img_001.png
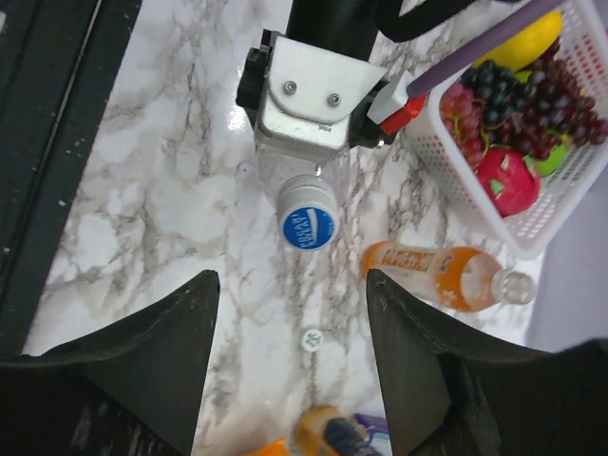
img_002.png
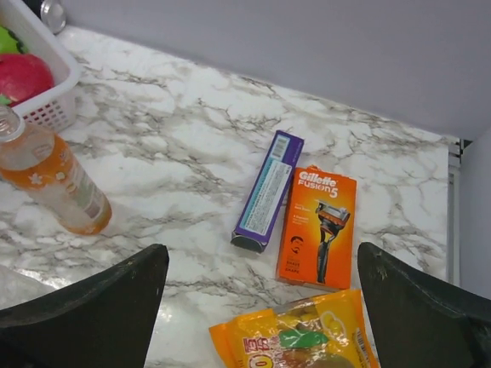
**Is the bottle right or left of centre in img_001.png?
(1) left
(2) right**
(2)

